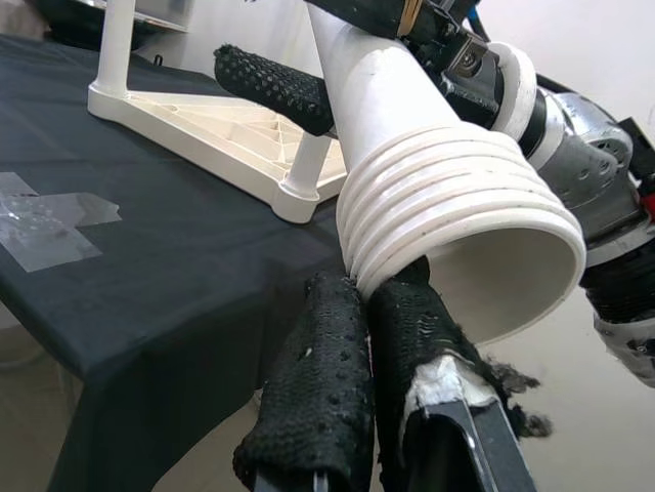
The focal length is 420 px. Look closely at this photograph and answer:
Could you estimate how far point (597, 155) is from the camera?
226 mm

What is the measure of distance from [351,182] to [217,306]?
262 mm

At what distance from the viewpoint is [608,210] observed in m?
0.245

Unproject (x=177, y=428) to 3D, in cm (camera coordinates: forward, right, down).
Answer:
(31.1, -11.7, 13.9)

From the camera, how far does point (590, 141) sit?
0.224 m

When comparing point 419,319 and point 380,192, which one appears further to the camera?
point 380,192

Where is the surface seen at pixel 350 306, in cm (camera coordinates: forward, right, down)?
(7.1, 0.3, 1.1)

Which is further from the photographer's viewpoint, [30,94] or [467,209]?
[30,94]

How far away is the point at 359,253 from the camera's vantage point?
8.5 cm

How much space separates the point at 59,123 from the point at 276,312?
0.406 m

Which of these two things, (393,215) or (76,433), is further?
(76,433)

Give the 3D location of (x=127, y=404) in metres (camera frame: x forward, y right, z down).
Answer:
(0.266, -0.133, 0.103)

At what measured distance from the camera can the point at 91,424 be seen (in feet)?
0.832

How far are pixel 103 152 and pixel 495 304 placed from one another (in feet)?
1.773

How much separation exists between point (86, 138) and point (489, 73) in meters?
0.521

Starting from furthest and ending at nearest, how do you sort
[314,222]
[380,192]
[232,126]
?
[232,126]
[314,222]
[380,192]

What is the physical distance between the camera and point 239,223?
477 millimetres

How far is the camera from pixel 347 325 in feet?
0.220

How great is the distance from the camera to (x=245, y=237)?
1.491ft

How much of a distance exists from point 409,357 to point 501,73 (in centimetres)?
19.1

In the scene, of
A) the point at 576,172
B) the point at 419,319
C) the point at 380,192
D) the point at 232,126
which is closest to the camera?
the point at 419,319

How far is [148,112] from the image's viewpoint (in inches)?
22.69

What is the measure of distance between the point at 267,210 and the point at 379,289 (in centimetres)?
46.9
